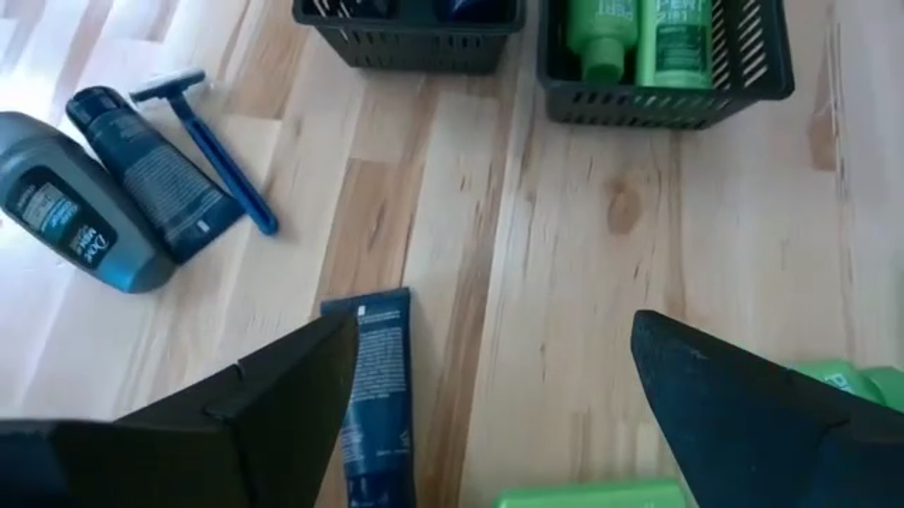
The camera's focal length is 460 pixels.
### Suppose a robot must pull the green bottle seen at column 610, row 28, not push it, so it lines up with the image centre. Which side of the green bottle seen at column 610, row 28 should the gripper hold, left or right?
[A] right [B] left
[B]

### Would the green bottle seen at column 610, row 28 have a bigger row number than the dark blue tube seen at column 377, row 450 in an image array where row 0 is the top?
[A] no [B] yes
[A]

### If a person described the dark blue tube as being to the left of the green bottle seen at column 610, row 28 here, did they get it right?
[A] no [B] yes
[B]

